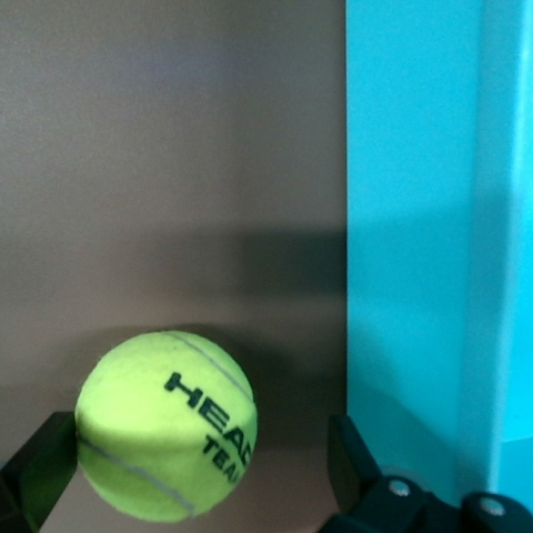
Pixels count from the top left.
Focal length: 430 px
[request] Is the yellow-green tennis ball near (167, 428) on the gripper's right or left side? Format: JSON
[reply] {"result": "left"}
